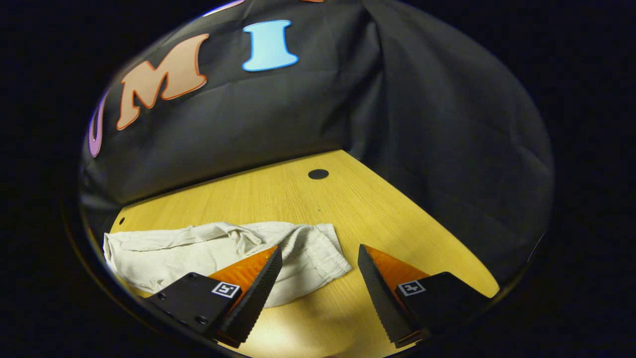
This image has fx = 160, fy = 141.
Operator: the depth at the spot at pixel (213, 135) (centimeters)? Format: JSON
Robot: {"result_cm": 35.7}
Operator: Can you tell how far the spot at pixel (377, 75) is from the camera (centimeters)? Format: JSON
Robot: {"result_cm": 46.1}
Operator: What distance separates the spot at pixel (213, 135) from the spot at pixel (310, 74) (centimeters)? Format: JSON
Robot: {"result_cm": 34.0}
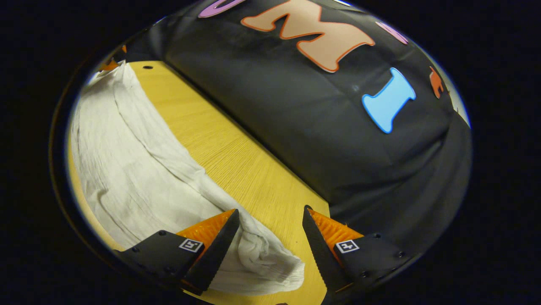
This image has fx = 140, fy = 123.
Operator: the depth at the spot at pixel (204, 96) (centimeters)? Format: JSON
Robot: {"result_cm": 43.5}
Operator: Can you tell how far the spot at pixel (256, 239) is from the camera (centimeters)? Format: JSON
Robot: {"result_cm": 17.4}
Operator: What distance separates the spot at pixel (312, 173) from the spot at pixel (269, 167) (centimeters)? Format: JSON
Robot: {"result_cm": 16.7}
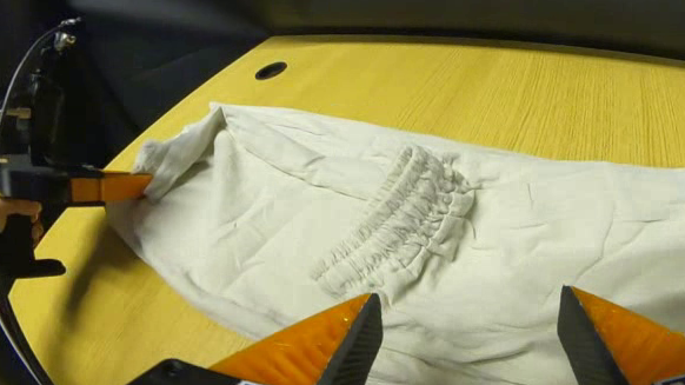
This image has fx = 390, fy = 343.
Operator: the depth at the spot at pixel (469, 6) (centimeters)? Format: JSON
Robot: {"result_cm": 36.0}
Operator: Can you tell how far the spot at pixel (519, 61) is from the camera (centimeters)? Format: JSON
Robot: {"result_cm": 35.7}
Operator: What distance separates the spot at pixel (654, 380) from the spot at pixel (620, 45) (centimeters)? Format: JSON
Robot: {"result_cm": 41.1}
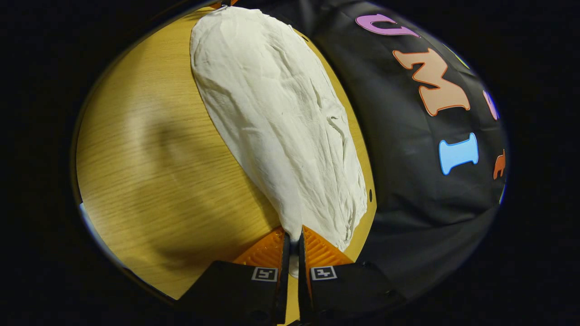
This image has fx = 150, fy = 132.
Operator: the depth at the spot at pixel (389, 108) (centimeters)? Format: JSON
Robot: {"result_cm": 46.5}
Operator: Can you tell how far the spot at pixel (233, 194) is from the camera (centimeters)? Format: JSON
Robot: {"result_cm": 10.7}
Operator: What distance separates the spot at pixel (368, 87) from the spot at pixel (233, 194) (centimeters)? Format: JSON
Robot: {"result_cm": 72.2}
